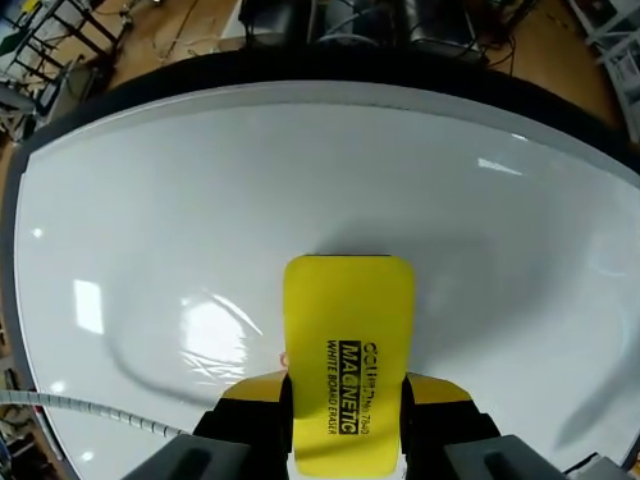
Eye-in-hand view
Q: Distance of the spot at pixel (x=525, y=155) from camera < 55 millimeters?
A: No.
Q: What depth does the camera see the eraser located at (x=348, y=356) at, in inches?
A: 3.5 inches.
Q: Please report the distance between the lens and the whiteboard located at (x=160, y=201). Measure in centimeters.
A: 14.4 centimeters.
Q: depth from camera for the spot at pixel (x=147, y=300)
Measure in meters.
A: 0.143 meters.
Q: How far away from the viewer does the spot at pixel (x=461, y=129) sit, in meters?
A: 0.128 meters.
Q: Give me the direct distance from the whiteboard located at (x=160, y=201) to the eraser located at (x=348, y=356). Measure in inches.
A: 5.4 inches.
